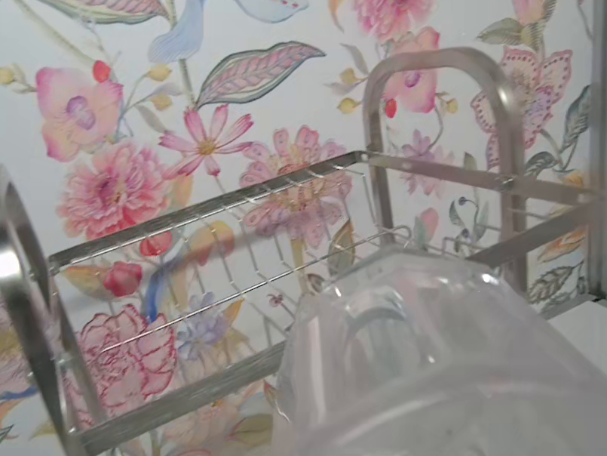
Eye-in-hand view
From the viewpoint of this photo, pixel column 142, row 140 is 54.9 cm away.
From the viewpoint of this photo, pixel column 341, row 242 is 68.9 cm away.
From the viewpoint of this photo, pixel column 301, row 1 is 59.5 cm away.
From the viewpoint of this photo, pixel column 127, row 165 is 54.8 cm away.
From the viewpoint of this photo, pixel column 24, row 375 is 53.7 cm away.
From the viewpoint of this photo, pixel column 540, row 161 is 79.0 cm away.
